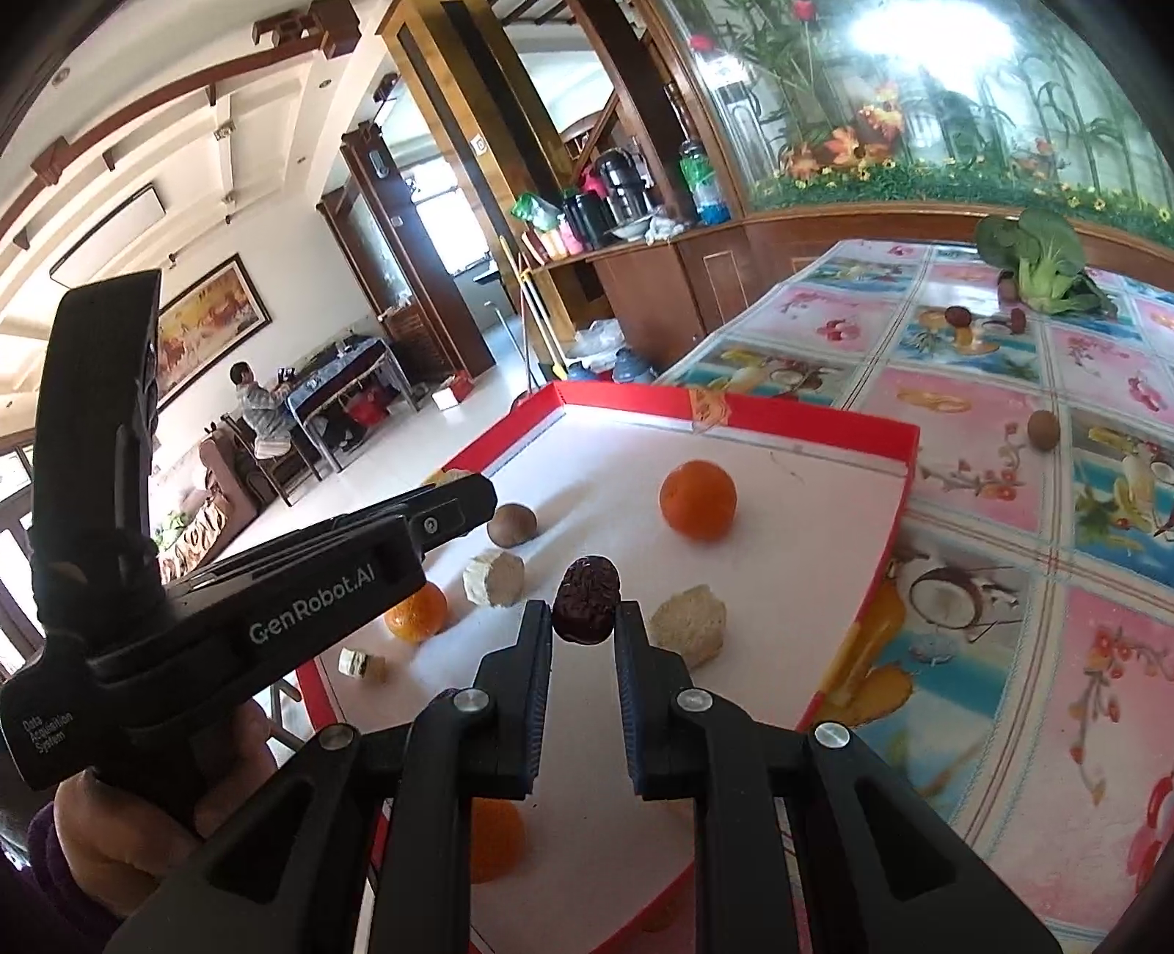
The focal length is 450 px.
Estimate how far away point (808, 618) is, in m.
0.143
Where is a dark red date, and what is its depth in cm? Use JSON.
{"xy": [586, 598], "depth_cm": 11.8}
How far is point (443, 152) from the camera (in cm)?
170.0
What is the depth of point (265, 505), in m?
3.315
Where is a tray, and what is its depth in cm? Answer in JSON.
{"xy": [891, 470], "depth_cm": 17.5}
